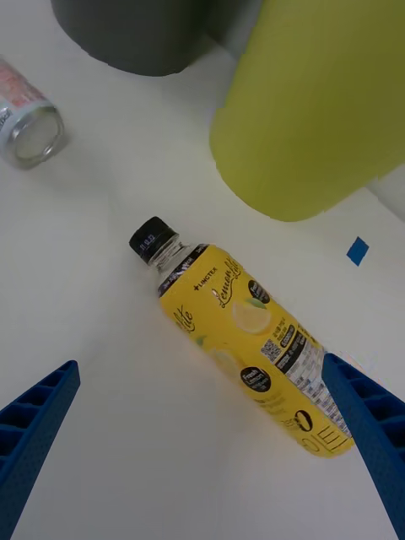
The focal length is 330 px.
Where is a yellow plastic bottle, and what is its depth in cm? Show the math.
Location: (253, 346)
Opposite edges: (217, 365), (278, 304)
Apparent size = sqrt((278 - 217)^2 + (365 - 304)^2) = 86 px
Actual size: about 6.0 cm
Distance = focal length * actual size / apparent size = 330 * 6.0 / 86 = 23.0 cm
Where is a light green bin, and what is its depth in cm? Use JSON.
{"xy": [311, 118], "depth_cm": 23.7}
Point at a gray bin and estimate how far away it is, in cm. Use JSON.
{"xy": [135, 34], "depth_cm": 30.5}
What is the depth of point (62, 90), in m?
0.302
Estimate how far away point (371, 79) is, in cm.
19.8
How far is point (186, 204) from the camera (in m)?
0.309
